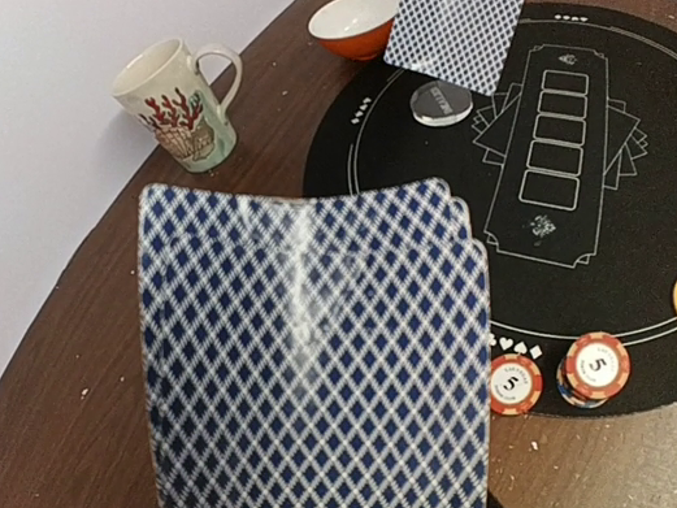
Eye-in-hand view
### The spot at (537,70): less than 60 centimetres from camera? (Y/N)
Y

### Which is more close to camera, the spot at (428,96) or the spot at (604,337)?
The spot at (604,337)

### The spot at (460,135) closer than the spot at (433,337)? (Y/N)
N

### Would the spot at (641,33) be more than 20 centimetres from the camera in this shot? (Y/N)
Y

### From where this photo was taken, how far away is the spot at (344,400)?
Approx. 6.6 centimetres

